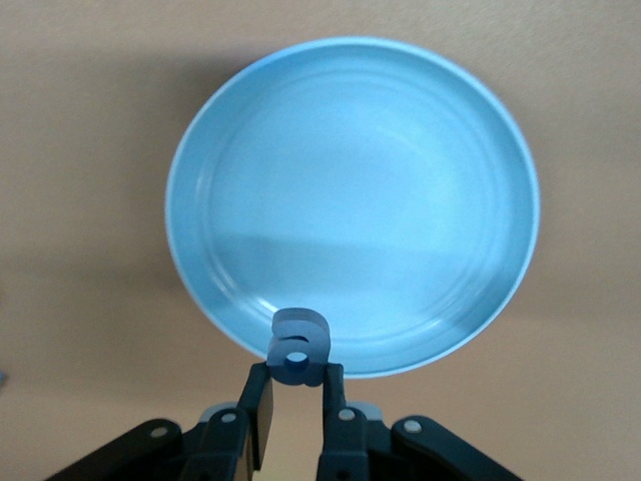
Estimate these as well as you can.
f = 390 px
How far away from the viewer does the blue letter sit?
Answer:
About 14.8 centimetres from the camera.
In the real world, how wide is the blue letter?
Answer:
That'd be about 2.3 centimetres.
